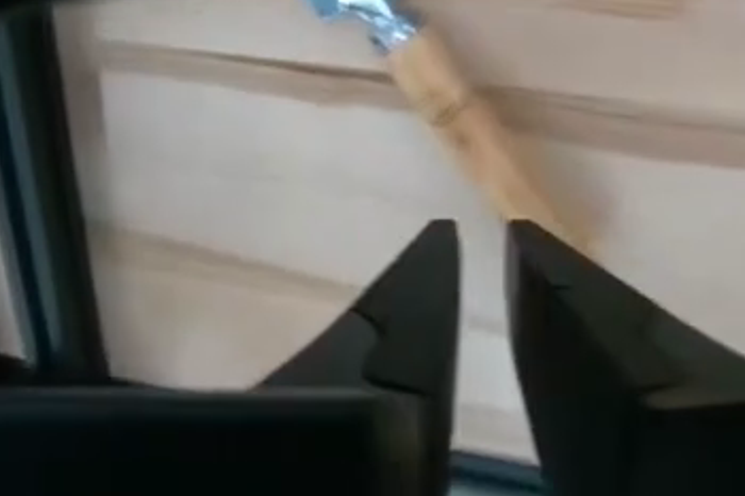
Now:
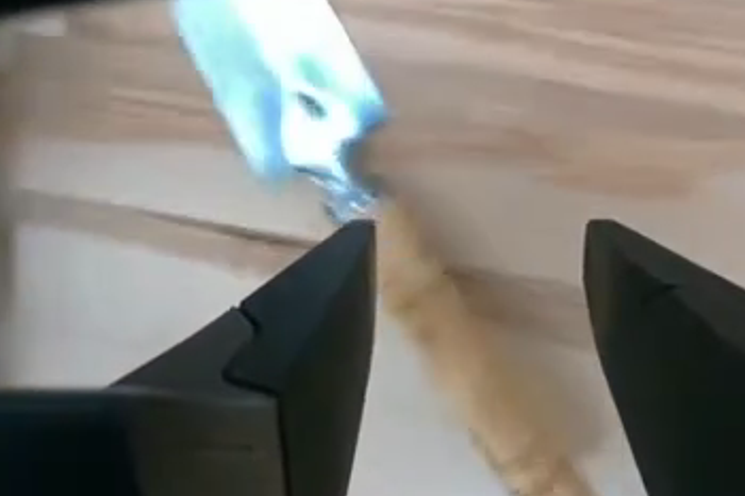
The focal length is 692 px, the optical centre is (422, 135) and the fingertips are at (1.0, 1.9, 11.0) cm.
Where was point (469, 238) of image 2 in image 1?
[497, 61]
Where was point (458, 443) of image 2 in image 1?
[493, 225]
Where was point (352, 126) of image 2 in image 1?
out of view
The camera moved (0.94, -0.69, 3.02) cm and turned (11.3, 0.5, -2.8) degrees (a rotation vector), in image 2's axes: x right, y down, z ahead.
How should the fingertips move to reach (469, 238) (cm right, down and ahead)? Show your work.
In image 1: (497, 61)
Lens distortion: small
Without the rotation = (497, 61) rotated by (-11.3, -0.5, 2.8) degrees = (491, 201)
Parallax in y = 201 − 238 = -37 px
Pixels from centre = 201 − 135 = 66 px
Depth = (focal length × move down − pixels from centre × move ahead) ÷ parallax = (692 × (-0.69) − 66 × 3.02) ÷ (-37) = (-477.48 − 199.32) ÷ (-37) = -676.8 ÷ (-37) = 18.3 cm
Right of the camera = (x − centre x) × depth ÷ focal length = (469 − 422) × 18.3 ÷ 692 = 1.2 cm
Down from the camera = (y − centre y) × depth ÷ focal length = (238 − 135) × 18.3 ÷ 692 = 2.7 cm
Offset = (right, down, depth) − fingertips = (1.2, 2.7, 18.3) − (1.0, 1.9, 11.0) = (0.2, 0.8, 7.3) cm
Would the fingertips close on that exact spot? no
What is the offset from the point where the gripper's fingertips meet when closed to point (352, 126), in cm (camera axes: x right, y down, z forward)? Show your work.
In image 1: out of view, so can't triangulate
Estimated depth ≈ 18.3 cm
Right of the camera = (x − centre x) × depth ÷ focal length = (352 − 422) × 18.3 ÷ 692 = -1.9 cm
Down from the camera = (y − centre y) × depth ÷ focal length = (126 − 135) × 18.3 ÷ 692 = -0.2 cm
Offset = (right, down, depth) − fingertips = (-1.9, -0.2, 18.3) − (1.0, 1.9, 11.0) = (-2.9, -2.1, 7.3) cm
Would the fingertips close on that exact spot? no
